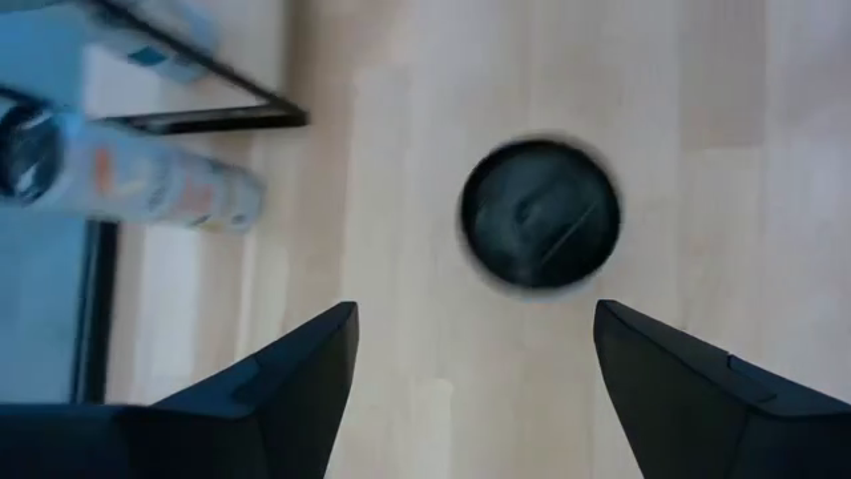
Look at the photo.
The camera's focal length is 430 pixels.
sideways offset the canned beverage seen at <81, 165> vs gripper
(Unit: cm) left: 19.1 centimetres
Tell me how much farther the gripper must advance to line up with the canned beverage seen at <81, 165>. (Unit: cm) roughly 12.4 centimetres
